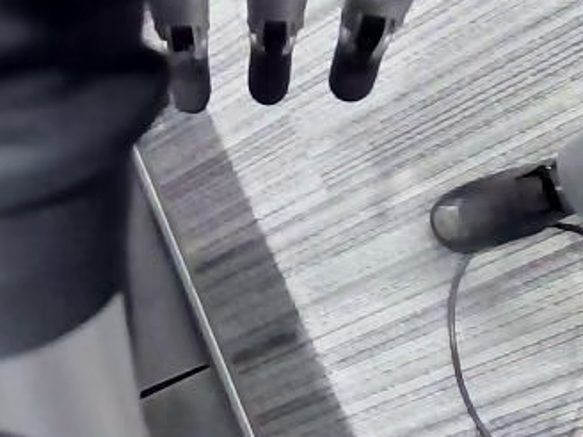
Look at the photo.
Straight-line distance, the surface at (32, 47) to the surface at (292, 240) (millimeters)?
around 535 millimetres
Tell me which of the surface at (203, 235) and the surface at (119, 178) sits nearer to the lens.
the surface at (119, 178)
What's the distance to the surface at (292, 240) from the camera position (millimeters)?
around 596 millimetres
What's the range from the camera to the surface at (155, 395) (millimeters)?
around 334 millimetres
Let me know whether the surface at (441, 286) is farther from the camera than 1000 millimetres. Write 1 for yes and 0 for no.
0
does the surface at (52, 388) exceed 83 millimetres in distance from the camera
Write 1 for yes and 0 for no.
1
